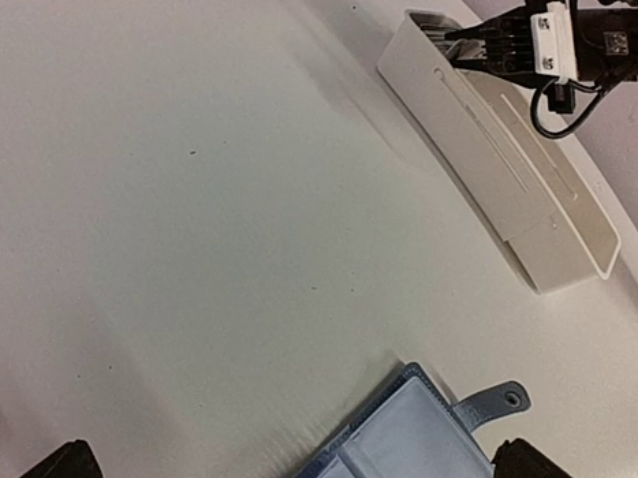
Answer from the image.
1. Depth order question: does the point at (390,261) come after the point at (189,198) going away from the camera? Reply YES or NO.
YES
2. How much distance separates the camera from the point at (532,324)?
roughly 34.1 centimeters
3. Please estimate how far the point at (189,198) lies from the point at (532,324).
roughly 27.4 centimeters
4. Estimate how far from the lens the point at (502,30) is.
roughly 24.3 centimeters
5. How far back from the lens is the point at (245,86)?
roughly 29.9 centimeters
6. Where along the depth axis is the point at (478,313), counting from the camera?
roughly 31.2 centimeters
